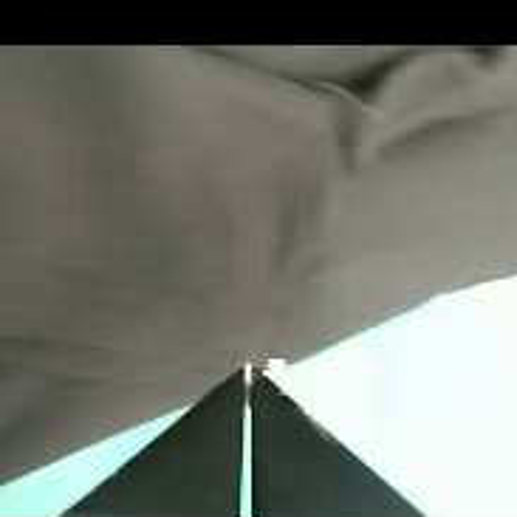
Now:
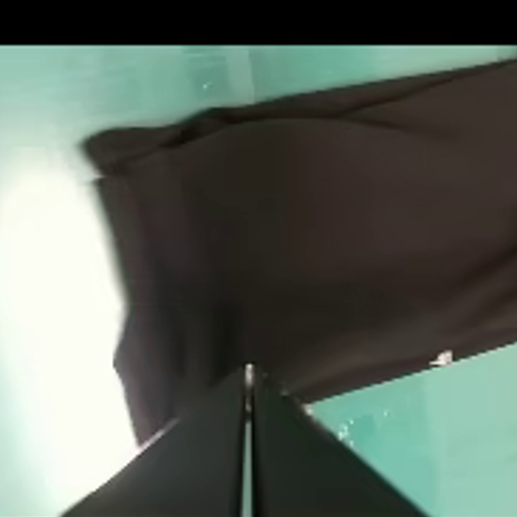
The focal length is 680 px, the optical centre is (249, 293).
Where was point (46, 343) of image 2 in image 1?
out of view
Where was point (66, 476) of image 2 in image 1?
out of view
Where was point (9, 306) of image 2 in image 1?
out of view
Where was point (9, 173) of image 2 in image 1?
out of view
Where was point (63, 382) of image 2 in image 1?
out of view
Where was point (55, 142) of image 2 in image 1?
out of view
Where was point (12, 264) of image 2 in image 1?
out of view
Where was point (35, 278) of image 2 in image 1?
out of view
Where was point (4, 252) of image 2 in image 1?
out of view
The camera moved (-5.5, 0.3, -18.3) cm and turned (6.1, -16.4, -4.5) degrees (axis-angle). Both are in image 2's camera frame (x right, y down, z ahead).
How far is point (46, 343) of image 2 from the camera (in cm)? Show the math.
Same point in image 1: out of view, so can't triangulate
Estimated depth: about 42.0 cm
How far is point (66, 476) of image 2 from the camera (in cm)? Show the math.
Same point in image 1: out of view, so can't triangulate
Estimated depth: about 42.5 cm
